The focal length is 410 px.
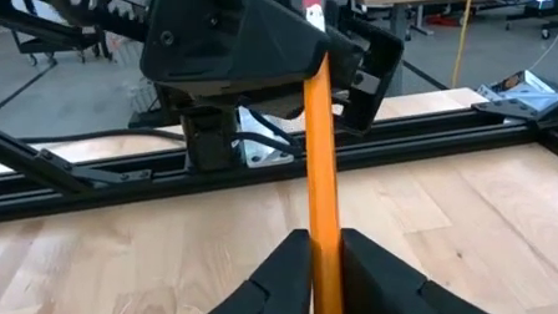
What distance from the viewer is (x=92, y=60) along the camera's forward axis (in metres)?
4.129

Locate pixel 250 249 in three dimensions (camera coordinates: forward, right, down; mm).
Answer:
(336, -24, 78)

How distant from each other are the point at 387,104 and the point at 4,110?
3344 mm

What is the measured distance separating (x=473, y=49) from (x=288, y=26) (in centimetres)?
384.1

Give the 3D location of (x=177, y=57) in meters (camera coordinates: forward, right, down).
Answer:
(0.158, -0.039, -0.038)

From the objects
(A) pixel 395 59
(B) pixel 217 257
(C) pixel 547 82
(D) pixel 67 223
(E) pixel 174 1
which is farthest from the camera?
(C) pixel 547 82

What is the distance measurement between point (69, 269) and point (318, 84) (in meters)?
0.306

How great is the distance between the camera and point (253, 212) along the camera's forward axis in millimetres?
382

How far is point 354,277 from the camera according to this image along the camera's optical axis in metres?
0.086

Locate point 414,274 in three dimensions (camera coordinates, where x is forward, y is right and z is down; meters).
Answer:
(0.075, 0.026, 0.022)

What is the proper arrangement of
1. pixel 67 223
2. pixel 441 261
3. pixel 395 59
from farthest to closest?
pixel 67 223 → pixel 441 261 → pixel 395 59

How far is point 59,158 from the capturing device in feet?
1.302

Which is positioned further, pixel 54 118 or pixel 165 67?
pixel 54 118

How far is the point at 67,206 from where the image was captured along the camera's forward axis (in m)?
0.406

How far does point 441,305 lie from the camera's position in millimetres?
63

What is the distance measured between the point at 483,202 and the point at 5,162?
1.455ft

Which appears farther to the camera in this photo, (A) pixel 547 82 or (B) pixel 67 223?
(A) pixel 547 82

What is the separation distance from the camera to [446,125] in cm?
48.6

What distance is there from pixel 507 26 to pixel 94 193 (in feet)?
14.962

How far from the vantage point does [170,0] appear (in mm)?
153

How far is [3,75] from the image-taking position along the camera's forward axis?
3916 mm

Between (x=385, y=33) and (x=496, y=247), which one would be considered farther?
(x=496, y=247)

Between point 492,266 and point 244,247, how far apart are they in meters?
0.195
